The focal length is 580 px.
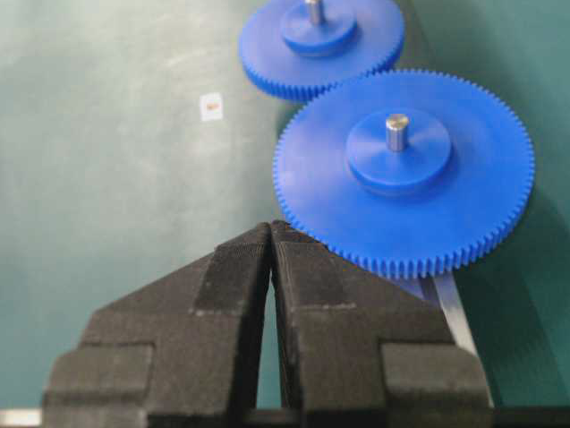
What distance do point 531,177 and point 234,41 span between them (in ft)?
0.97

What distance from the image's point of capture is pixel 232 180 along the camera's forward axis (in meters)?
0.42

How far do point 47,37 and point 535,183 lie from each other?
18.26 inches

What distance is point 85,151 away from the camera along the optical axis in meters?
0.46

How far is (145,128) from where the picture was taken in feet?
1.53

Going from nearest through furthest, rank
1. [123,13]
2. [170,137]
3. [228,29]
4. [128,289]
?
[128,289] → [170,137] → [228,29] → [123,13]

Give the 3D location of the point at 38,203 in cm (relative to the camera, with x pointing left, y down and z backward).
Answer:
(18.6, -0.8, -43.7)

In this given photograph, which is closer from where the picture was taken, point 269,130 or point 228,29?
point 269,130

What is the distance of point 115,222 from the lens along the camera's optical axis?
1.358 ft

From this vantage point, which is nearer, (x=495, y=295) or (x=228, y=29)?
(x=495, y=295)

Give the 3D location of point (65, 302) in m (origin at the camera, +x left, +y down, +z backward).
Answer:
(0.144, 0.058, -0.380)

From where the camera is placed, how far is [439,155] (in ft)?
1.06

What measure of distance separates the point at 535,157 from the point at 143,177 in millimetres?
276

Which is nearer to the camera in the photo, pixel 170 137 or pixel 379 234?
pixel 379 234

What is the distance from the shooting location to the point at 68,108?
19.59 inches

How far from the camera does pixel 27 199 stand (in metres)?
0.44

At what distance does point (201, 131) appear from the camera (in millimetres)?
454

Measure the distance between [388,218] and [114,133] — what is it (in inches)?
10.00

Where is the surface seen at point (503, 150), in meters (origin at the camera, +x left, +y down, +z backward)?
(-0.124, -0.036, -0.330)

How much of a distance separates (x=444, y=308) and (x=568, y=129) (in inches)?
6.58

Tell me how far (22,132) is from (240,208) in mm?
218

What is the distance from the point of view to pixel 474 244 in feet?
0.98

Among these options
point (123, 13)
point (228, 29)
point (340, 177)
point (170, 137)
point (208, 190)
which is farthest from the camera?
point (123, 13)
